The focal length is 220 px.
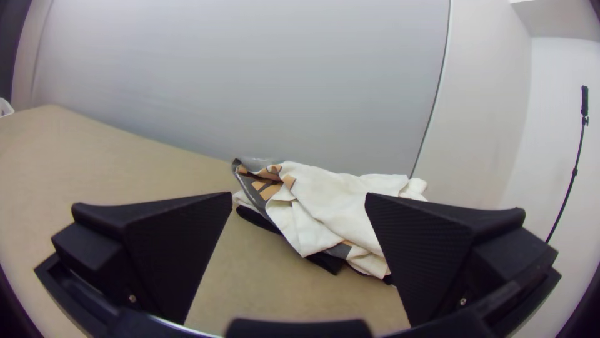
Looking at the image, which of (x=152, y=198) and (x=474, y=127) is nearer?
(x=152, y=198)

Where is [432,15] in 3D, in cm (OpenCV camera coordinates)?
(49.9, -48.1, 59.0)

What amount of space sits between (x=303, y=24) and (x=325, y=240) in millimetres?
553

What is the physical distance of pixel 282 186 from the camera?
318 mm

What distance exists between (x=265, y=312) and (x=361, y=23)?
0.713 metres

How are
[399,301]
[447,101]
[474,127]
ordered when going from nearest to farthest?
[399,301]
[474,127]
[447,101]

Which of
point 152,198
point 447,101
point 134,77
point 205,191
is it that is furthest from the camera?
point 447,101

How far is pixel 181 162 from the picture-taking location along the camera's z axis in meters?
0.446

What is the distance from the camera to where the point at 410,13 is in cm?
58.0

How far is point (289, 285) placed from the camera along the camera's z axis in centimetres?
21.8

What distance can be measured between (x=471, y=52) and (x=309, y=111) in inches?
25.52

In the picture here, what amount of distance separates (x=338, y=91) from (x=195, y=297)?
1.950ft

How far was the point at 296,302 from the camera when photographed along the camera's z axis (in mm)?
193

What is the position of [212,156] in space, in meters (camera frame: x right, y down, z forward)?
(-0.260, 0.040, 0.601)

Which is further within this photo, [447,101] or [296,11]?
[447,101]

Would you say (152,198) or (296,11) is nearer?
(152,198)

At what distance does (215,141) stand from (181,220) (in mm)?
571

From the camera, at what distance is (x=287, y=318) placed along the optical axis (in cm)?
16.8

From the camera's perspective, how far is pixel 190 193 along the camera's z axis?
0.344 m

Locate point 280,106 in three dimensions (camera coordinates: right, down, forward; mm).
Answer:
(-55, -104, 600)

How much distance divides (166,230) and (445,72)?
87.8cm

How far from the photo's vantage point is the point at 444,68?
2.108 ft

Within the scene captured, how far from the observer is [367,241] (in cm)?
23.2
